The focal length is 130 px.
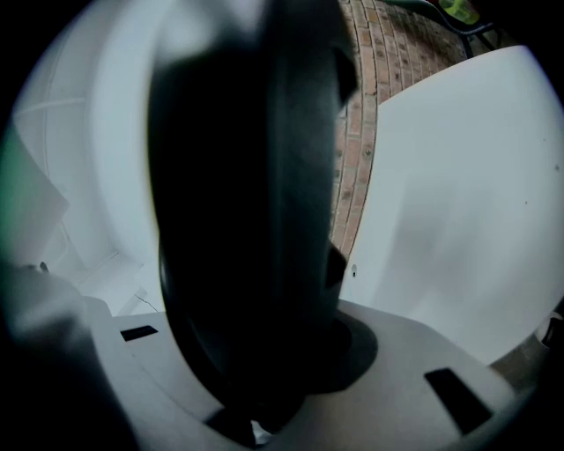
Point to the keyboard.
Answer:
(248, 219)

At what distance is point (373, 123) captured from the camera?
0.464 metres

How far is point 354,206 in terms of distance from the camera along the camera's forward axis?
0.671 m

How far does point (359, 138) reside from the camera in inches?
20.51
